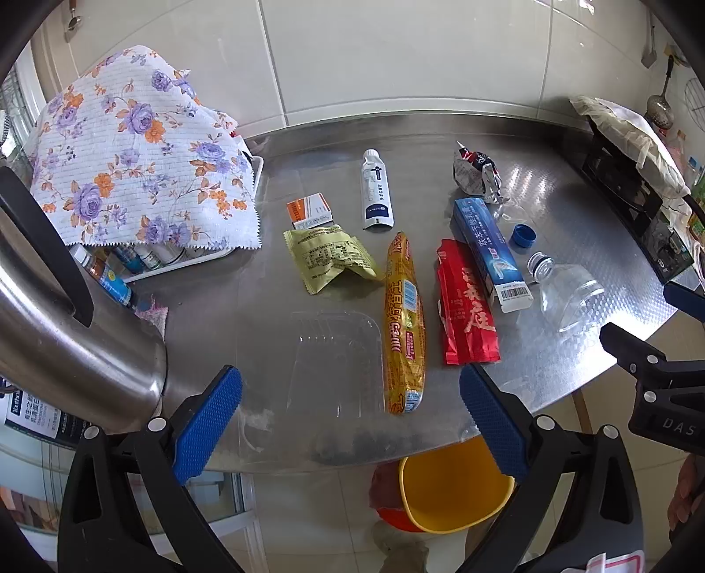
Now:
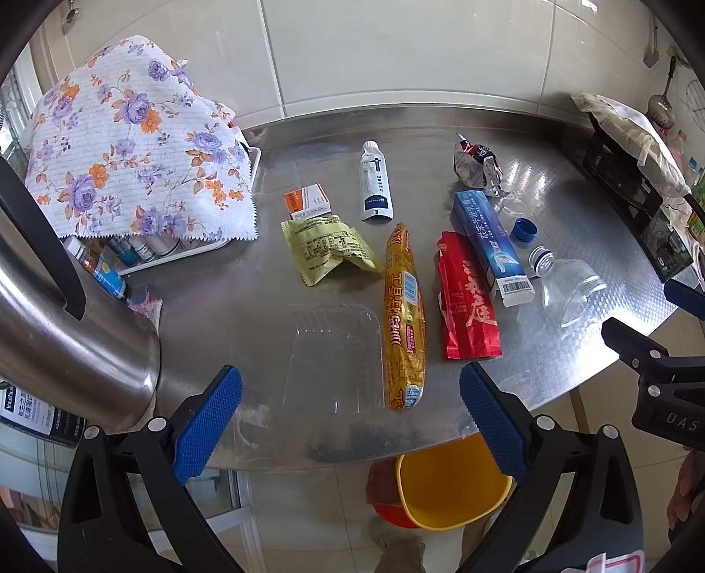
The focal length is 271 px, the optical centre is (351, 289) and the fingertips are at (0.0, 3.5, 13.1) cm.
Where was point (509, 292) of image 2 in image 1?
[507, 299]
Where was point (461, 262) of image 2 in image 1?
[460, 270]
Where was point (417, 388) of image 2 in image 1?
[417, 393]
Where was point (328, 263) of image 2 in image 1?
[330, 272]
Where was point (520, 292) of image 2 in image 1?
[518, 298]
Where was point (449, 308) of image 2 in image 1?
[448, 315]
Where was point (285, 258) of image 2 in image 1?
[288, 267]
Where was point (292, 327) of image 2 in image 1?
[296, 334]
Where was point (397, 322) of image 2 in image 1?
[397, 329]
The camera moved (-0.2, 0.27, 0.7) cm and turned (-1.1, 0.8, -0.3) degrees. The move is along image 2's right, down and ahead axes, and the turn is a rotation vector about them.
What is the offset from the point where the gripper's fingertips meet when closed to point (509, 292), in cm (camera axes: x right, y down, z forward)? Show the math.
In image 1: (507, 299)
Lens distortion: too large to triangulate
Depth by eye ≈ 22.5 cm
Right of the camera ≈ 14.9 cm
Down from the camera ≈ 0.3 cm
Offset = (right, down, depth) - fingertips = (14.9, 0.3, 22.5) - (0.0, 3.5, 13.1) = (14.9, -3.2, 9.4) cm
If I closed now, would that point be between the fingertips? no
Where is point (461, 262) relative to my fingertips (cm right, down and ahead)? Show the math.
In image 1: (460, 270)
Lens distortion: small
With the camera's turn undone = (460, 270) rotated by (1.1, -0.8, 0.3) degrees = (456, 265)
Disparity in x = 456 - 461 = -5 px, too small to triangulate
Depth by eye ≈ 25.8 cm
Right of the camera ≈ 11.2 cm
Down from the camera ≈ -2.7 cm
Offset = (right, down, depth) - fingertips = (11.2, -2.7, 25.8) - (0.0, 3.5, 13.1) = (11.2, -6.2, 12.7) cm
If I closed now, would that point be between the fingertips? no
